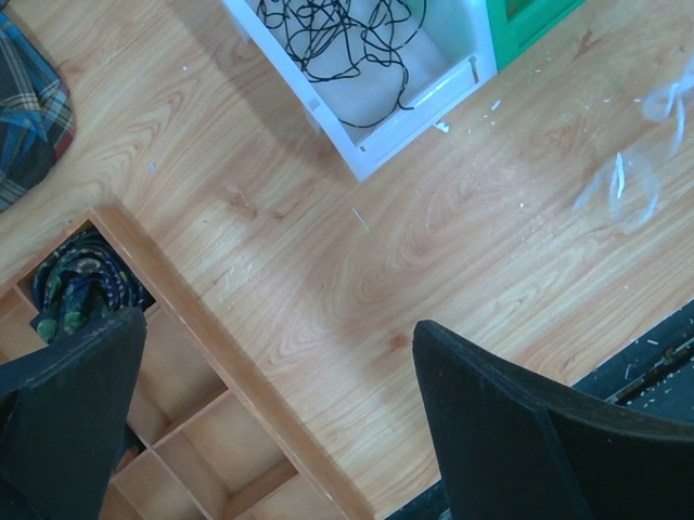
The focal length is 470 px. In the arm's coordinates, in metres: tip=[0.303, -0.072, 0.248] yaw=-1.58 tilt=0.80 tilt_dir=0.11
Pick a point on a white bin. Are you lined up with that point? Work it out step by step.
White bin: at (448, 56)
Spot straight below the gripper: (316, 265)
Gap right in the image ~ 0.095 m
Gap up in the image ~ 0.159 m
Image right, in the arm's axes = (cos(yaw), sin(yaw)) = (cos(-1.58), sin(-1.58)) = (-0.009, -1.000)
Image up, in the arm's axes = (-sin(yaw), cos(yaw)) = (1.000, -0.009)
Move = gap right * image right + gap up * image up = 0.095 * (-0.009, -1.000) + 0.159 * (1.000, -0.009) = (0.158, -0.096) m
Goal = tip + move = (0.303, -0.072) + (0.158, -0.096) = (0.461, -0.168) m
Distance to move = sqrt(0.158**2 + (-0.096)**2) = 0.185 m
Lined up (within 0.02 m)? 0.185 >= 0.02, so no
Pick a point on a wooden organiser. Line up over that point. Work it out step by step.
Wooden organiser: at (211, 470)
Spot straight below the gripper: (316, 265)
Gap right in the image ~ -0.086 m
Gap up in the image ~ -0.181 m
Image right, in the arm's axes = (cos(yaw), sin(yaw)) = (cos(-1.58), sin(-1.58)) = (-0.009, -1.000)
Image up, in the arm's axes = (-sin(yaw), cos(yaw)) = (1.000, -0.009)
Move = gap right * image right + gap up * image up = -0.086 * (-0.009, -1.000) + (-0.181) * (1.000, -0.009) = (-0.180, 0.088) m
Goal = tip + move = (0.303, -0.072) + (-0.180, 0.088) = (0.123, 0.016) m
Distance to move = sqrt((-0.180)**2 + 0.088**2) = 0.200 m
Lined up to begin with (within 0.02 m)? 0.200 >= 0.02, so no
